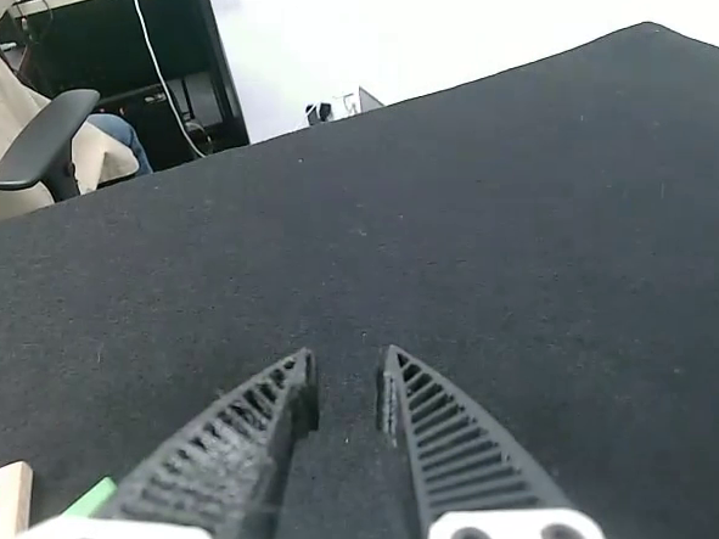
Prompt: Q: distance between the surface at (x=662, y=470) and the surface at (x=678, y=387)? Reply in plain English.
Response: approx 3.9cm

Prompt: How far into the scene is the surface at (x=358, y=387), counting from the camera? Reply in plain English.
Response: It's 24.5cm away.

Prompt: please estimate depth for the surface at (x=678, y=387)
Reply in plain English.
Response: 22.4cm from the camera.

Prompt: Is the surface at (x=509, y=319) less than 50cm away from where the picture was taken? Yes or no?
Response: Yes.

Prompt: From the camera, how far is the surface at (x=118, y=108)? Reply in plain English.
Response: Depth: 116.8cm.

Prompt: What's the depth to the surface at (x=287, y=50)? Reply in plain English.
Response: It's about 118.1cm away.

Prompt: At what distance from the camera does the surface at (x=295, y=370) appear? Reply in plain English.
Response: It's roughly 12.2cm from the lens.

